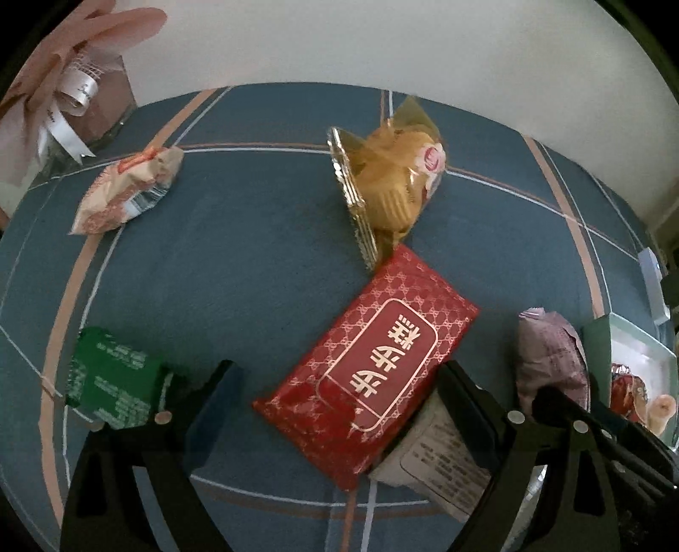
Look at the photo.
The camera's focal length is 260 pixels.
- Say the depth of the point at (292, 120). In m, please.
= 0.186
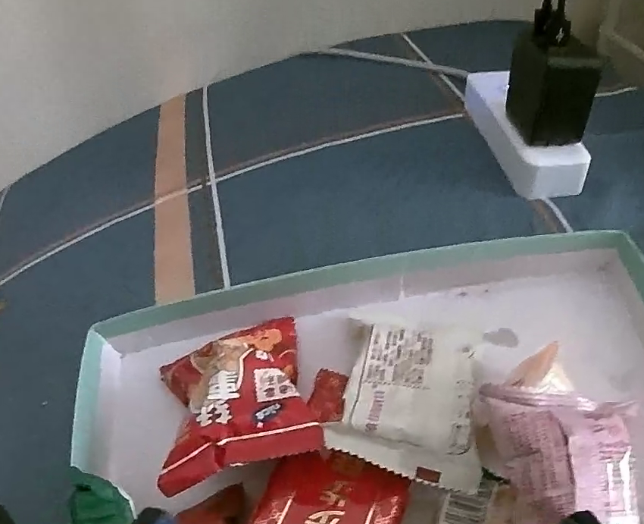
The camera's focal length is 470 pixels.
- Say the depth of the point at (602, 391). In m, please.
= 0.190
